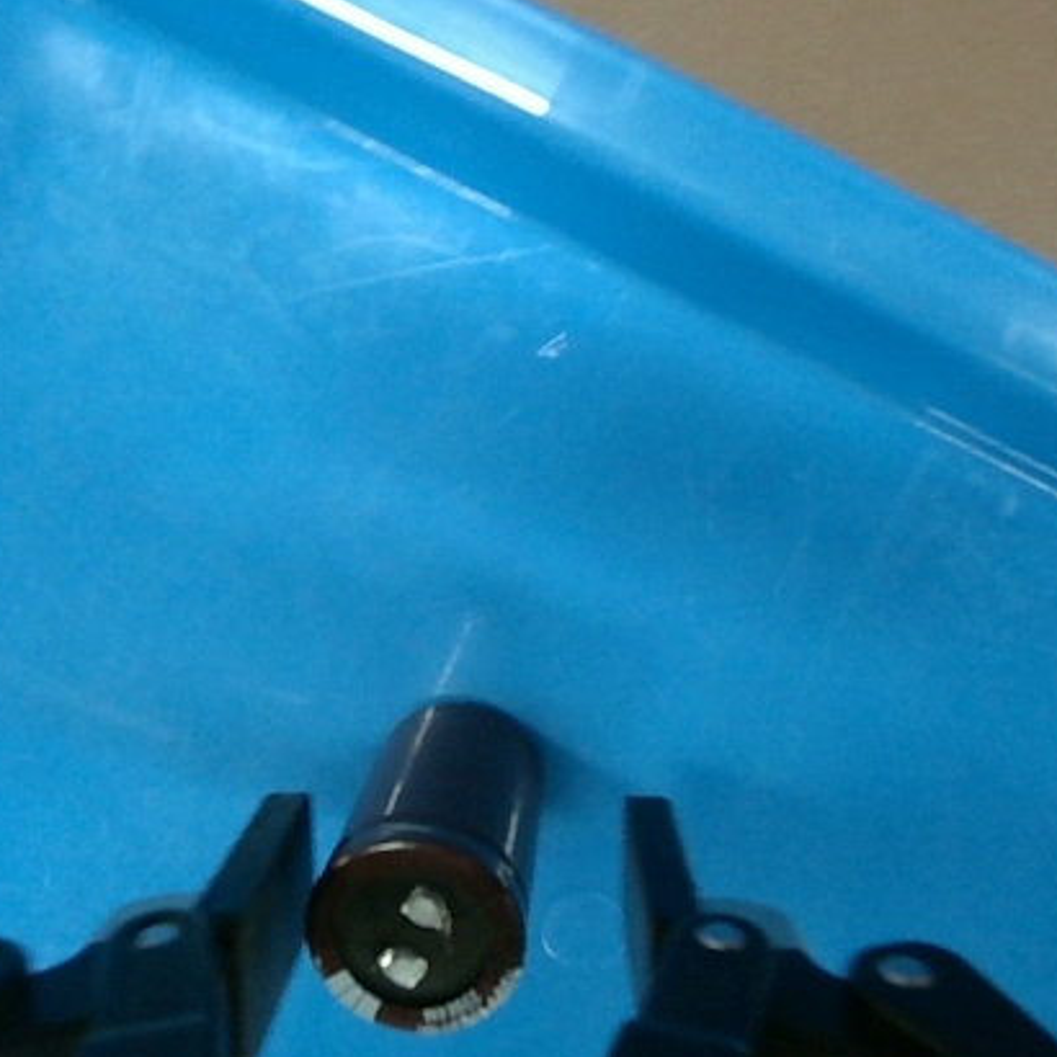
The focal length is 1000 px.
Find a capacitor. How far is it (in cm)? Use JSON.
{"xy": [439, 831], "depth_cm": 13.5}
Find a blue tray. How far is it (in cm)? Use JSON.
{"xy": [81, 393], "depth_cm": 16.9}
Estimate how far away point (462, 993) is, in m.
0.135
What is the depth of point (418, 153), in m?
0.153
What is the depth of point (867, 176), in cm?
12.7
